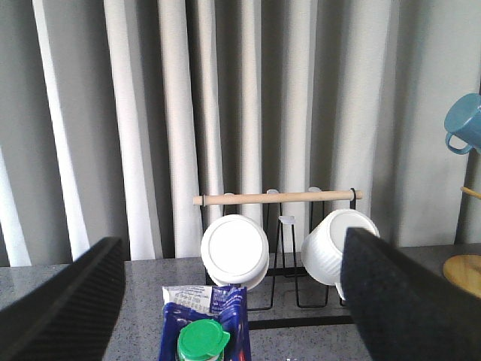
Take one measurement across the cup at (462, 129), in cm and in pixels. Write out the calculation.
Real size ≈ 8.6 cm
Endpoints: (462, 97), (462, 153)
Size in the image = 153 − 97 = 56 px
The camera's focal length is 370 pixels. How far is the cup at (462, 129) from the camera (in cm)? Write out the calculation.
Depth = focal length × real size / size in the image = 370 × 8.6 / 56 = 56.8 cm
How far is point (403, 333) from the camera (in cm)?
7.9
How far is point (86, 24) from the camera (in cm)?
59.8
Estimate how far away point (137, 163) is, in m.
0.637
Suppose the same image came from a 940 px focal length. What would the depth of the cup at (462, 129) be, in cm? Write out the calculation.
Depth = focal length × real size / size in the image = 940 × 8.6 / 56 = 144.4 cm
